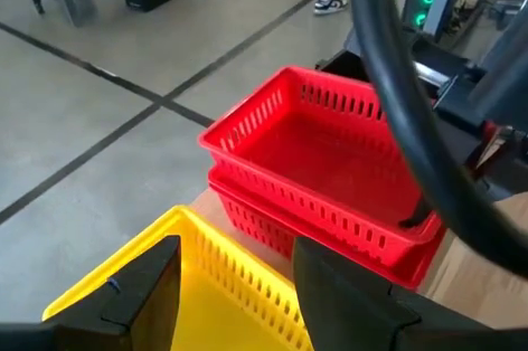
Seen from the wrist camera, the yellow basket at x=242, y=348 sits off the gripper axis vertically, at 13.0 cm down.
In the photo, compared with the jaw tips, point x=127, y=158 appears higher.
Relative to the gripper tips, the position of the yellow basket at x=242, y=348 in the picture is lower.
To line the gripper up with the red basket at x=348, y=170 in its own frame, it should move 11.0 cm right and 3.6 cm down.
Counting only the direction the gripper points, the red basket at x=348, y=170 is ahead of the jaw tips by 20.9 cm.
